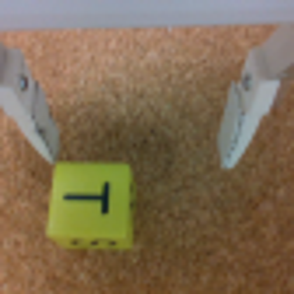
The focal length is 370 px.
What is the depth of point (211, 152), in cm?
20.5
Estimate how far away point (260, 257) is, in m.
0.181
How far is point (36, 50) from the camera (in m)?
0.237
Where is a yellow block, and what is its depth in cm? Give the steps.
Location: (92, 204)
Opposite edges: (49, 202), (132, 208)
Size in the image = √((132 - 49)² + (208 - 202)²) = 83 px
Actual size ≈ 3.7 cm
Distance = focal length · actual size / size in the image = 370 · 3.7 / 83 = 16.5 cm
